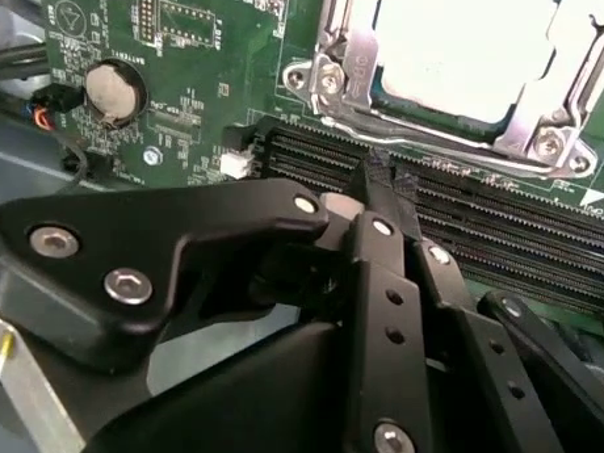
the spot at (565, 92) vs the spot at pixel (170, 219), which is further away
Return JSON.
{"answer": "spot at (565, 92)"}

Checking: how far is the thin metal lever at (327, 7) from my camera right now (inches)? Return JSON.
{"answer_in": 6.0}

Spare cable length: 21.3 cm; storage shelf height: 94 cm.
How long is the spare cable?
21.3 cm

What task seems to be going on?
Working on a computer motherboard, possibly at its memory slots.

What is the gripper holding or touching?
It doesn't appear to be holding anything, though its fingertips are over the black memory slots and may be touching them.

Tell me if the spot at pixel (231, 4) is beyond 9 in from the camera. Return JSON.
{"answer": false}

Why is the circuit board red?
The circuit board is actually green, not red.

